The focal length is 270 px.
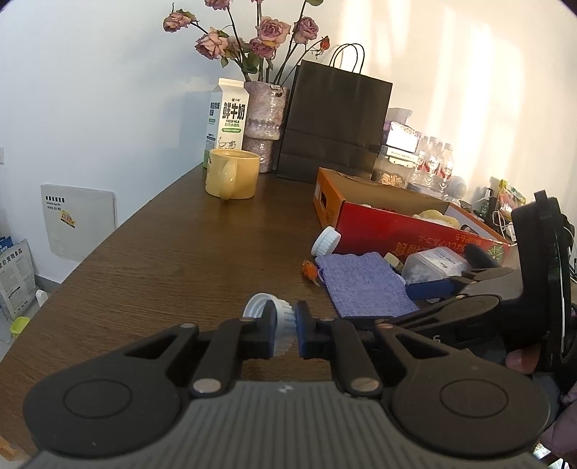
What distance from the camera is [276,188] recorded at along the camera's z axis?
0.592m

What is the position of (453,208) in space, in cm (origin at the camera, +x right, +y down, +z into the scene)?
(38.1, -7.6, 53.4)

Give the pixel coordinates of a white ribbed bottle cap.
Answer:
[281, 317]

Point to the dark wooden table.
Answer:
[180, 259]

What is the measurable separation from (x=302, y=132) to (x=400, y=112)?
29.2 centimetres

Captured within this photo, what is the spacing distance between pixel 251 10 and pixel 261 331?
0.876 metres

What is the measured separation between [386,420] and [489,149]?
1125mm

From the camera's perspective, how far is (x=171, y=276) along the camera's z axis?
0.794 ft

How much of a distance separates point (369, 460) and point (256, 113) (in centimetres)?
69.1

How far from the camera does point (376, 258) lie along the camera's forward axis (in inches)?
12.56

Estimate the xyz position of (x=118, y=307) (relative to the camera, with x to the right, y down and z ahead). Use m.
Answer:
(-0.140, 0.055, 0.188)

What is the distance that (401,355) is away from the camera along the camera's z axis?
2.72 inches

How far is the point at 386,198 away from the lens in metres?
0.544

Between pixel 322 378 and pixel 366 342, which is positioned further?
pixel 322 378

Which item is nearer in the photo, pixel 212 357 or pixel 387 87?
pixel 212 357

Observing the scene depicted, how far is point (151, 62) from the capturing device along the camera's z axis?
24.90 inches

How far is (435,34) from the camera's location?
604 mm

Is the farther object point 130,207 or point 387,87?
point 130,207

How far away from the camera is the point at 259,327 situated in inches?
3.85
